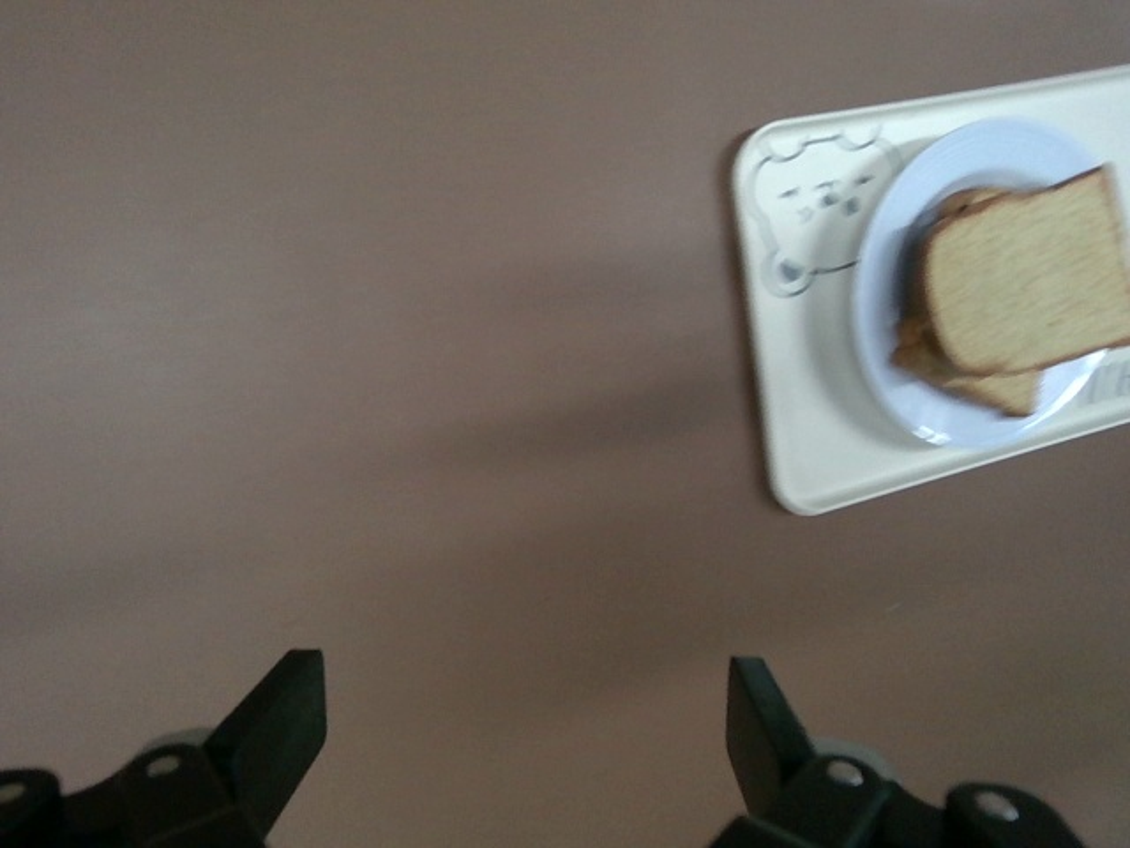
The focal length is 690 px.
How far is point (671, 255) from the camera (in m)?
0.44
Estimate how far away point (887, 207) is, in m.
0.47
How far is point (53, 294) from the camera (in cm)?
36.3
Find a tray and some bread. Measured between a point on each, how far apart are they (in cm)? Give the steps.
Tray: at (837, 451), depth ≈ 49.6 cm
Bread: at (1026, 287), depth ≈ 43.0 cm
Offset in the image plane ≈ 14.2 cm
Depth offset = 49.6 − 43.0 = 6.6 cm
Total distance = √(offset in the image plane² + depth offset²) = √(14.2² + 6.6²) = 15.7 cm
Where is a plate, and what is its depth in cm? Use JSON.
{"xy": [1021, 154], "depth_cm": 48.5}
